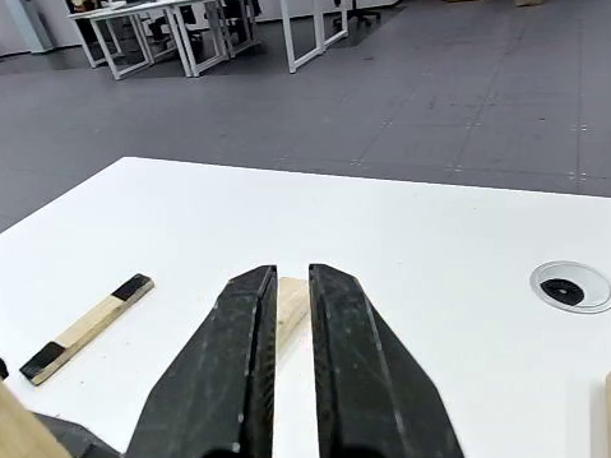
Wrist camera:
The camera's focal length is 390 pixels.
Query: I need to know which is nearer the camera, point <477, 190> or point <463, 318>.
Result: Point <463, 318>
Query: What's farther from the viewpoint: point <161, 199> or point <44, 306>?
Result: Point <161, 199>
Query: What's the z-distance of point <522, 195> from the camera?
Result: Around 42.0 cm
